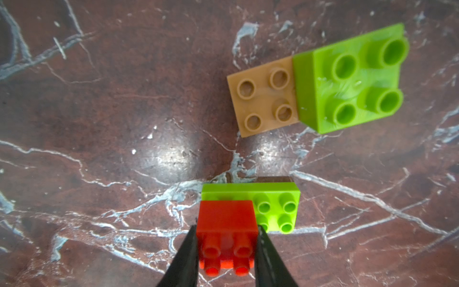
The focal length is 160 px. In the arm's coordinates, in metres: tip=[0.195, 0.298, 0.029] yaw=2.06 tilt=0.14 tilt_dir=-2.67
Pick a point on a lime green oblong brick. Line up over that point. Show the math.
Lime green oblong brick: pixel (278, 208)
Going straight down, the gripper lands at: (226, 232)
Error right in the picture ≈ 0.034 m
Error up in the picture ≈ 0.006 m
Picture right, in the arm's axes = (cos(yaw), sin(yaw)) = (cos(2.06), sin(2.06)) = (-0.470, 0.883)
Picture up, in the arm's axes = (-sin(yaw), cos(yaw)) = (-0.883, -0.470)
Move = error right × picture right + error up × picture up = 0.034 × (-0.470, 0.883) + 0.006 × (-0.883, -0.470) = (-0.021, 0.027) m
Target = tip + move = (0.195, 0.298) + (-0.021, 0.027) = (0.174, 0.325) m
Length of the move = √((-0.021)² + 0.027²) = 0.034 m
Lined up already (within 0.02 m)? 0.034 ≥ 0.02, so no
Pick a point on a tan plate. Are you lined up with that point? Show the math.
Tan plate: pixel (263, 99)
Going straight down, the gripper lands at: (226, 232)
Error right in the picture ≈ 0.017 m
Error up in the picture ≈ 0.071 m
Picture right, in the arm's axes = (cos(yaw), sin(yaw)) = (cos(2.06), sin(2.06)) = (-0.470, 0.883)
Picture up, in the arm's axes = (-sin(yaw), cos(yaw)) = (-0.883, -0.470)
Move = error right × picture right + error up × picture up = 0.017 × (-0.470, 0.883) + 0.071 × (-0.883, -0.470) = (-0.071, -0.018) m
Target = tip + move = (0.195, 0.298) + (-0.071, -0.018) = (0.124, 0.280) m
Length of the move = √((-0.071)² + (-0.018)²) = 0.073 m
Lined up (within 0.02 m)? 0.073 ≥ 0.02, so no
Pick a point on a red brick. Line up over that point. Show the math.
Red brick: pixel (226, 215)
Going straight down, the gripper lands at: (226, 232)
Error right in the picture ≈ 0.000 m
Error up in the picture ≈ 0.015 m
Picture right, in the arm's axes = (cos(yaw), sin(yaw)) = (cos(2.06), sin(2.06)) = (-0.470, 0.883)
Picture up, in the arm's axes = (-sin(yaw), cos(yaw)) = (-0.883, -0.470)
Move = error right × picture right + error up × picture up = 0.000 × (-0.470, 0.883) + 0.015 × (-0.883, -0.470) = (-0.013, -0.007) m
Target = tip + move = (0.195, 0.298) + (-0.013, -0.007) = (0.182, 0.291) m
Length of the move = √((-0.013)² + (-0.007)²) = 0.015 m
Lined up already (within 0.02 m)? 0.015 < 0.02, so yes
